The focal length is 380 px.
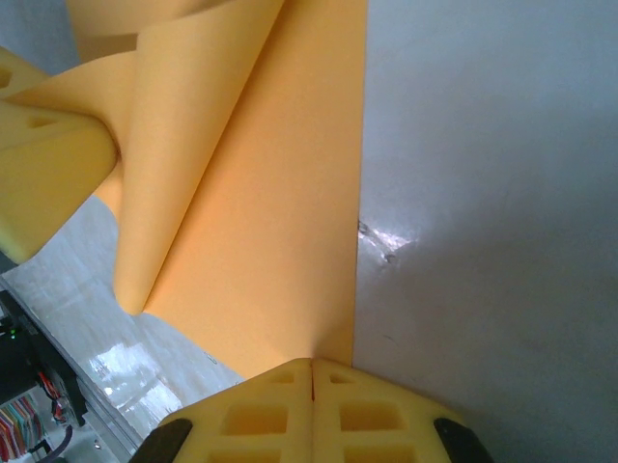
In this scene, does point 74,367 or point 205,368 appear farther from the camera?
point 74,367

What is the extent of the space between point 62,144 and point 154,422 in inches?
6.81

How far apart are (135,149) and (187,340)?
8.2 centimetres

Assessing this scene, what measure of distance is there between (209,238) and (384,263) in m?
0.054

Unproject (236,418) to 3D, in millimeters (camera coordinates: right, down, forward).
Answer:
(-14, 34, 70)

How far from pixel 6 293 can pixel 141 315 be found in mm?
384

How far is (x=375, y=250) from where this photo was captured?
0.069m

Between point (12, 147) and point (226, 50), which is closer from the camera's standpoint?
point (226, 50)

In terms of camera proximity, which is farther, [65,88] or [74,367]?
[74,367]

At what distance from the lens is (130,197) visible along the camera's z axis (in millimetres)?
94

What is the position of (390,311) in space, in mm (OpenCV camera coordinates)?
(15, 14, 72)

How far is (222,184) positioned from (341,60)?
4.3cm

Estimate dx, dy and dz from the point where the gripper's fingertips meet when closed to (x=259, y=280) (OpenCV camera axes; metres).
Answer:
(-0.013, -0.024, 0.003)

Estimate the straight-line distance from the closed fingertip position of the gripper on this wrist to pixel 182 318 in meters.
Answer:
0.062

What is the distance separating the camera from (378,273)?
0.232ft

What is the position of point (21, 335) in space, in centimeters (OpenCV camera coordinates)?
(-28.7, 9.9, 37.5)

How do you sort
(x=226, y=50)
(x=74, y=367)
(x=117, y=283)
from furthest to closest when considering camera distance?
(x=74, y=367) > (x=117, y=283) > (x=226, y=50)

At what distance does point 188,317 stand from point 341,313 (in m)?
0.071

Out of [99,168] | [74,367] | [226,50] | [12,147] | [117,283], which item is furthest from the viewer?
[74,367]

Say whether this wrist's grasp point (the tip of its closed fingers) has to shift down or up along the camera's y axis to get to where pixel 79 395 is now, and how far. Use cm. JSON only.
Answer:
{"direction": "down", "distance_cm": 10.9}

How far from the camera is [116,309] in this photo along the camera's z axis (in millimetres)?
183

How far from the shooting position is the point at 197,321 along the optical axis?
0.419 feet

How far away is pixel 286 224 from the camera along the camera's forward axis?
0.269 ft

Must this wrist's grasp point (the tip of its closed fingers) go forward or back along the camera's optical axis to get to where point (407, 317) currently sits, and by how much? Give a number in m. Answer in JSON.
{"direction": "back", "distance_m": 0.024}

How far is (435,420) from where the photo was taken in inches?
2.49

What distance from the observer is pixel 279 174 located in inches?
3.06

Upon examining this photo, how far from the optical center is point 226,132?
0.275ft
